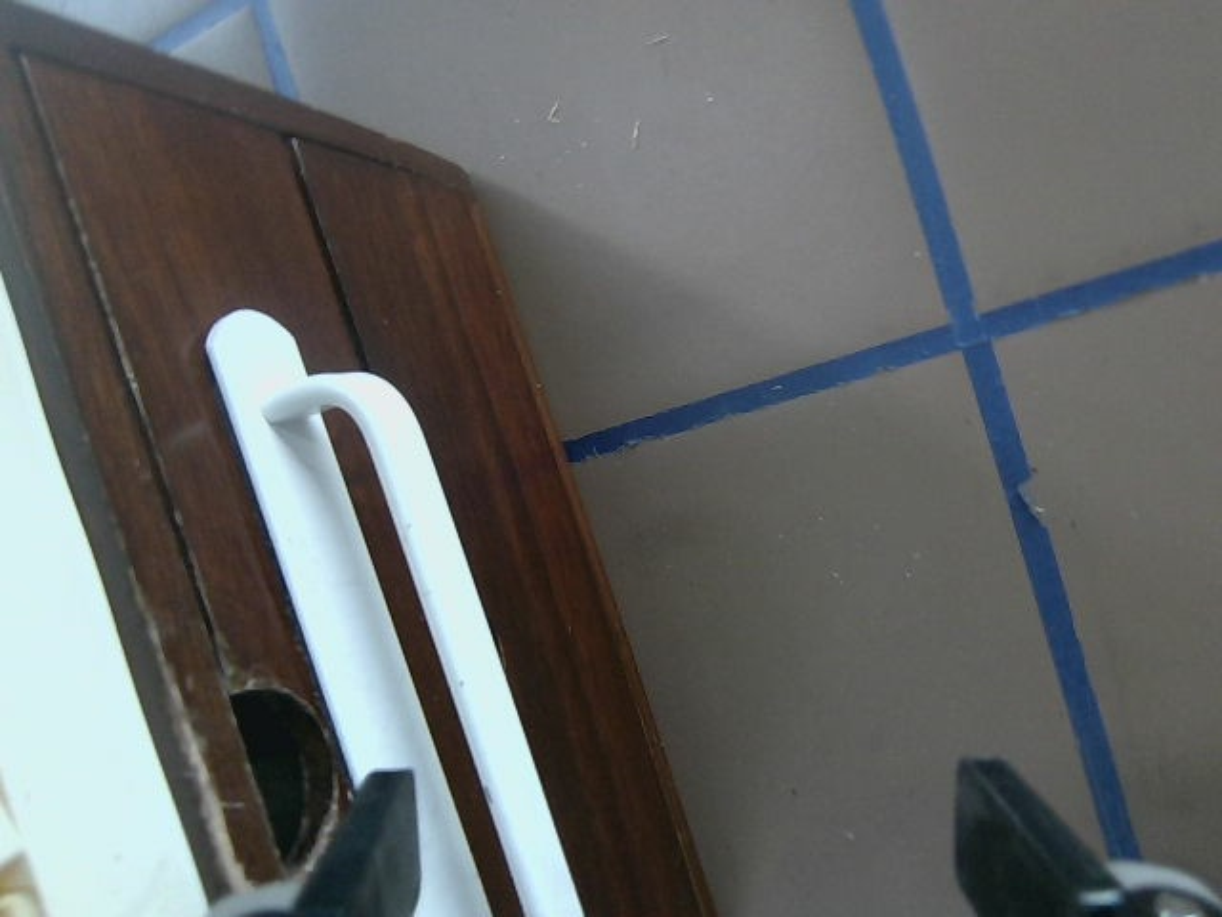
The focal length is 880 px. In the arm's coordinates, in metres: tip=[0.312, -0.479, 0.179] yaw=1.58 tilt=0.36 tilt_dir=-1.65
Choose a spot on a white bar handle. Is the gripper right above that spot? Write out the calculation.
White bar handle: pixel (249, 344)
Spot straight below the gripper: (822, 584)
Offset right in the image ≈ -0.109 m
Offset up in the image ≈ 0.085 m
Image right, in the arm's axes = (cos(yaw), sin(yaw)) = (cos(1.58), sin(1.58)) = (-0.009, 1.000)
Image up, in the arm's axes = (-sin(yaw), cos(yaw)) = (-1.000, -0.009)
Move = offset right × image right + offset up × image up = -0.109 × (-0.009, 1.000) + 0.085 × (-1.000, -0.009) = (-0.084, -0.110) m
Target = tip + move = (0.312, -0.479) + (-0.084, -0.110) = (0.228, -0.589) m
Distance to move = √((-0.084)² + (-0.110)²) = 0.138 m
Lined up (within 0.02 m)? 0.138 ≥ 0.02, so no
